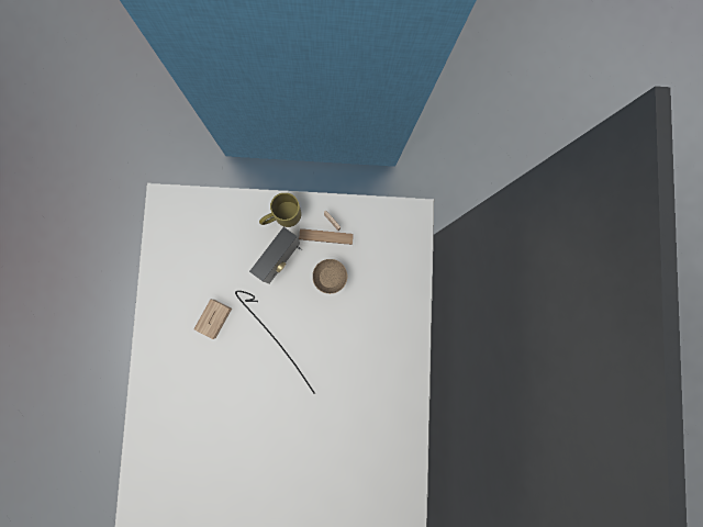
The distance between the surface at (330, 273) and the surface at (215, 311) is 0.280m.
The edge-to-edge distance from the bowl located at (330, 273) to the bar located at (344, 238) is 0.047m.
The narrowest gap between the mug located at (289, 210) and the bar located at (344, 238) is 0.016m.
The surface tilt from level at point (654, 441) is 90 degrees.
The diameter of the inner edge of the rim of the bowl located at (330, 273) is 0.079m.
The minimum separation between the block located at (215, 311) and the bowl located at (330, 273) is 0.203m.
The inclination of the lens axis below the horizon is 83 degrees.
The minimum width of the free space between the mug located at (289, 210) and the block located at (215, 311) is 0.206m.
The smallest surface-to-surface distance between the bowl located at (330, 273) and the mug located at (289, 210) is 0.113m.
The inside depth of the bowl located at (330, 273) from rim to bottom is 0.037m.
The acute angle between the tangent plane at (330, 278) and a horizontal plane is 0 degrees.
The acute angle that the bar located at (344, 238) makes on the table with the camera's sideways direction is 5 degrees.
